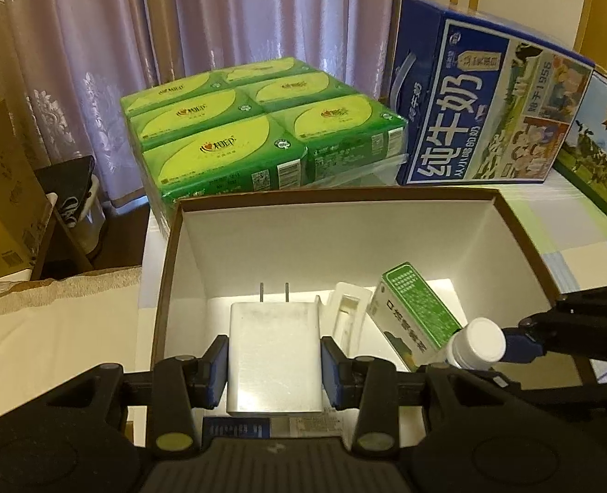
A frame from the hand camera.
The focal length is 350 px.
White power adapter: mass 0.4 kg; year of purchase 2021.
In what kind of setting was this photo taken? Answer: The photo appears to have been taken indoors, in a room with curtains.
dist the point at (256, 127) to the open brown-rimmed white box at (330, 196)? I need it in centimetres. Answer in JSON. Answer: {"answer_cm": 13.0}
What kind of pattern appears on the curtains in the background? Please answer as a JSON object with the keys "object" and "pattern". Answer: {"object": "curtains", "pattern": "floral"}
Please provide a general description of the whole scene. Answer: A black gripper holds a white plug-in power adapter above an open box with a white interior and a brown rim, which contains several small items. Behind the box are a wrapped bundle of green packs and a blue carton with large white Chinese characters. Pale curtains hang in the background.
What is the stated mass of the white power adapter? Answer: 0.4 kg
